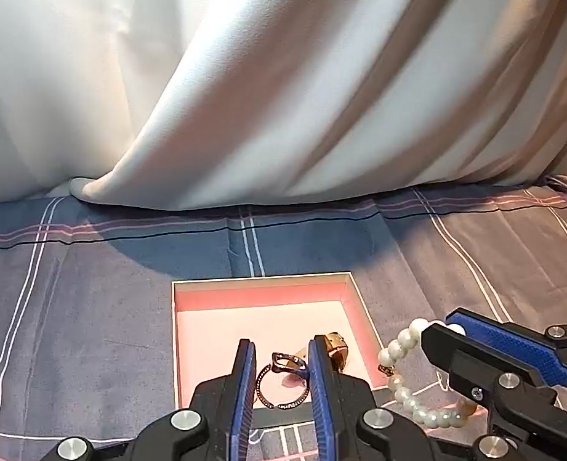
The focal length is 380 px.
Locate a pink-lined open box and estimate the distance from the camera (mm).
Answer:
(272, 295), 427 mm

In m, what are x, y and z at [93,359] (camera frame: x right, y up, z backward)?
(-0.202, -0.135, -0.350)

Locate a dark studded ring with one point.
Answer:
(284,384)

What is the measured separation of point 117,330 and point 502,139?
66.2 centimetres

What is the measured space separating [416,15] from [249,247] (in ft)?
1.195

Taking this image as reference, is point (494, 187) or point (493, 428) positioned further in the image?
point (494, 187)

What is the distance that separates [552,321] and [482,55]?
376mm

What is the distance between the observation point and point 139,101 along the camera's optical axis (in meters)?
0.449

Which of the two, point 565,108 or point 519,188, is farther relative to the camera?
point 519,188

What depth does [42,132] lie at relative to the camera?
16.48 inches

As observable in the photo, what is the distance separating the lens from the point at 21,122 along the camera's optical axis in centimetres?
38.4

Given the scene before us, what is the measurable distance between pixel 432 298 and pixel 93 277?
17.38 inches

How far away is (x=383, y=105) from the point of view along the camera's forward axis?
1.390 ft

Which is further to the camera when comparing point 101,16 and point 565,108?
point 565,108

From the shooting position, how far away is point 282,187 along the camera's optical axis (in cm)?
46.6

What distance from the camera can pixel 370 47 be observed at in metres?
0.322

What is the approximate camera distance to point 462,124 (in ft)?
1.633

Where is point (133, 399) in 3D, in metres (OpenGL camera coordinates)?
(-0.145, -0.162, -0.319)

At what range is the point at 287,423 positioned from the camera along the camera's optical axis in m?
0.322

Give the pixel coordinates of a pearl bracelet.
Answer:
[414,391]
